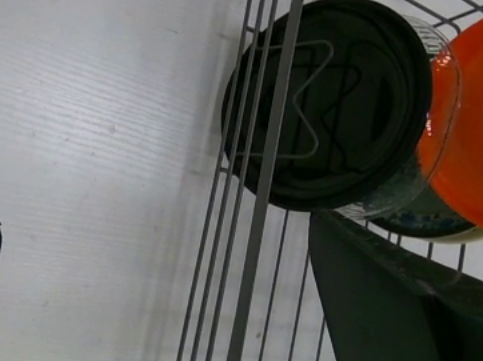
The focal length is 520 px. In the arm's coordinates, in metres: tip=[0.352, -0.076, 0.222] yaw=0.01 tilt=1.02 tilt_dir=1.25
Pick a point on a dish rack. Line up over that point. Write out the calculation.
Dish rack: at (260, 196)
Spot straight below the gripper: (10, 201)
Offset right in the image ≈ 0.121 m
Offset up in the image ≈ 0.003 m
Image right, in the arm's axes = (cos(yaw), sin(yaw)) = (cos(0.01), sin(0.01)) = (1.000, 0.010)
Image up, in the arm's axes = (-sin(yaw), cos(yaw)) = (-0.010, 1.000)
Move = offset right * image right + offset up * image up = 0.121 * (1.000, 0.010) + 0.003 * (-0.010, 1.000) = (0.121, 0.004) m
New position = tip + move = (0.352, -0.076) + (0.121, 0.004) = (0.473, -0.072) m
Length of the move = sqrt(0.121^2 + 0.004^2) = 0.121 m
Lined up before the move (within 0.02 m)? 0.121 >= 0.02, so no
